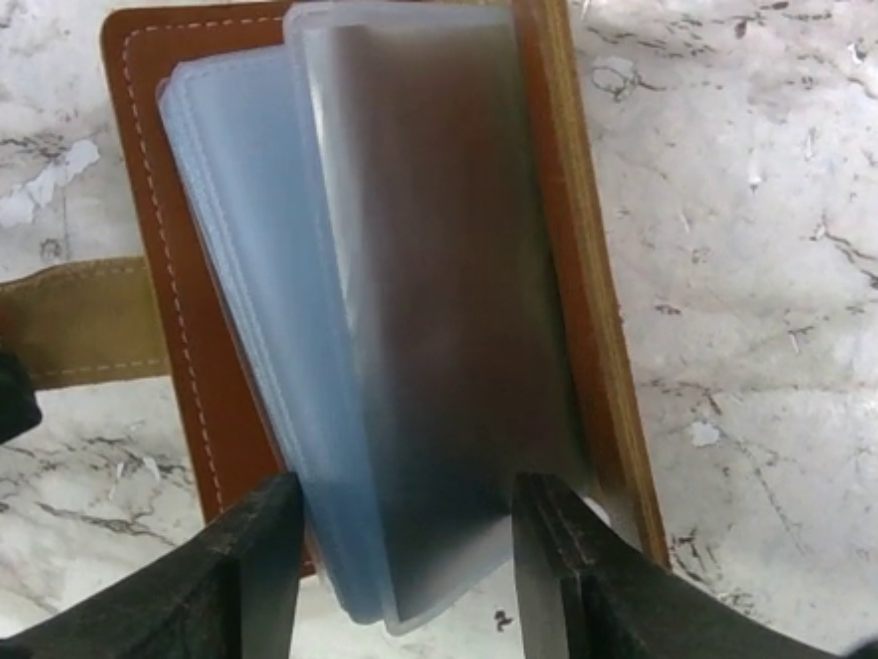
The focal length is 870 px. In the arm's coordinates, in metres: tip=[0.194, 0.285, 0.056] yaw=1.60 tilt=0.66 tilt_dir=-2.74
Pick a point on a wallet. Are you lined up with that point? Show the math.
Wallet: pixel (112, 319)
Where the gripper would land if lowered vertically: (410, 490)
Gap right in the picture ≈ -0.047 m
Gap up in the picture ≈ 0.030 m
Picture right, in the arm's axes = (cos(yaw), sin(yaw)) = (cos(1.60), sin(1.60)) = (-0.029, 1.000)
Picture up, in the arm's axes = (-sin(yaw), cos(yaw)) = (-1.000, -0.029)
Move = gap right × picture right + gap up × picture up = -0.047 × (-0.029, 1.000) + 0.030 × (-1.000, -0.029) = (-0.029, -0.048) m
Goal = tip + move = (0.194, 0.285) + (-0.029, -0.048) = (0.165, 0.237) m
Length of the move = √((-0.029)² + (-0.048)²) = 0.056 m
Lined up (within 0.02 m)? 0.056 ≥ 0.02, so no
